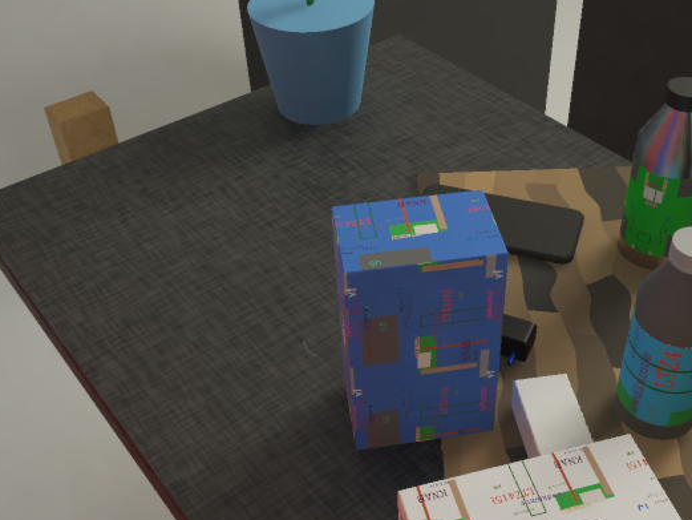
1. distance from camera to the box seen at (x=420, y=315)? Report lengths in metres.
Roughly 0.527 metres
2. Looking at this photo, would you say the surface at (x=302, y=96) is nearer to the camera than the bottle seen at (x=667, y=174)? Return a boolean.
False
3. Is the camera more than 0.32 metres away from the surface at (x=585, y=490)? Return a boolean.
True
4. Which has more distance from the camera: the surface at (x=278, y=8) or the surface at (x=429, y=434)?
The surface at (x=278, y=8)
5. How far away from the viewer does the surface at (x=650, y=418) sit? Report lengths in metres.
Roughly 0.584 metres
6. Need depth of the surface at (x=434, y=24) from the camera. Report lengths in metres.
Roughly 1.862 metres
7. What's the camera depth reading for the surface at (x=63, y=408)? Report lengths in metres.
Roughly 1.838 metres
